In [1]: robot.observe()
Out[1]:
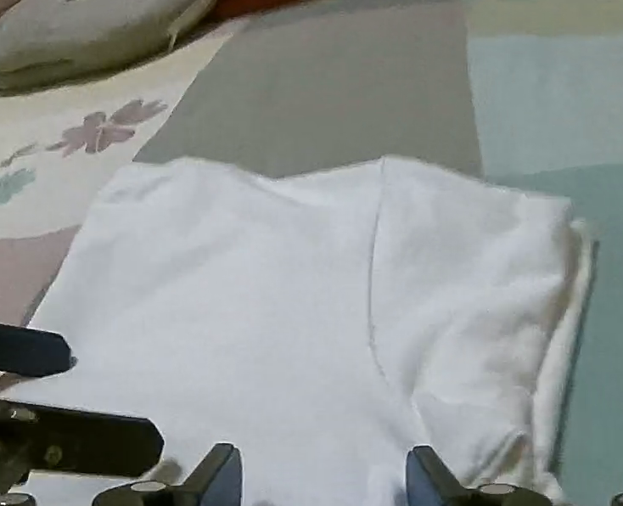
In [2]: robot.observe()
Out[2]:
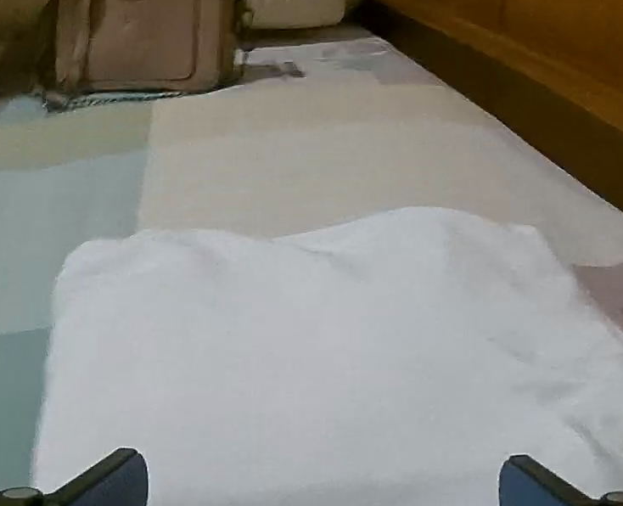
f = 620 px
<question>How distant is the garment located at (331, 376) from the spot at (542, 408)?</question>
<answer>Looks like 7.4 cm.</answer>
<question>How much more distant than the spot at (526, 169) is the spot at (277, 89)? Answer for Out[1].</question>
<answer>by 17.2 cm</answer>
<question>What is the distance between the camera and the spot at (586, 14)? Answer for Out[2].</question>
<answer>About 43.0 cm.</answer>
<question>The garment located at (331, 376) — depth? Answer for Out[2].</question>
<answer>It's 21.9 cm away.</answer>
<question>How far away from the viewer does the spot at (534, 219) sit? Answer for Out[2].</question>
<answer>Around 37.0 cm.</answer>
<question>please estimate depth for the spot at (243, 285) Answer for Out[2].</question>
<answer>Close to 26.1 cm.</answer>
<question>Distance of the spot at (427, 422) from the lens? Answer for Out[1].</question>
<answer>Estimated at 18.2 cm.</answer>
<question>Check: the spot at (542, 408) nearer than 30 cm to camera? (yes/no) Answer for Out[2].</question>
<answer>yes</answer>
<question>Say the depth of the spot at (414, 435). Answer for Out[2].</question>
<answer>About 19.5 cm.</answer>
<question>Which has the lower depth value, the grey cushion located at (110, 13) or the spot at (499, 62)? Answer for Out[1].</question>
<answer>the spot at (499, 62)</answer>
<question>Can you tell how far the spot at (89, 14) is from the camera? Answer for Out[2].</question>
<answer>Close to 62.1 cm.</answer>
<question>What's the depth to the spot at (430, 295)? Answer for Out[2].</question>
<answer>Somewhere near 24.6 cm.</answer>
